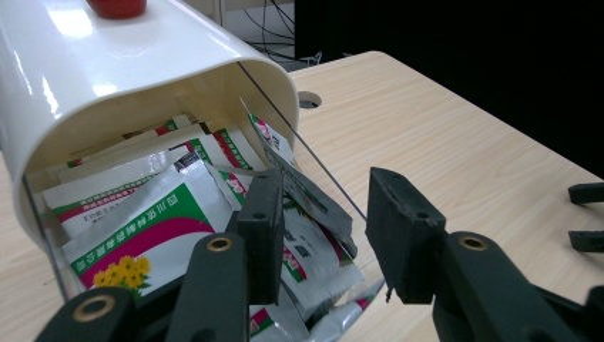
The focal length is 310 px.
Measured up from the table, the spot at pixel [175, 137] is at 15 centimeters.
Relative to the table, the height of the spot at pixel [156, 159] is 15 centimeters.
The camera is 28 centimeters above the table.
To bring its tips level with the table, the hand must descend 19 centimeters.
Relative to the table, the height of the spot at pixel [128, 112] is 12 centimeters.
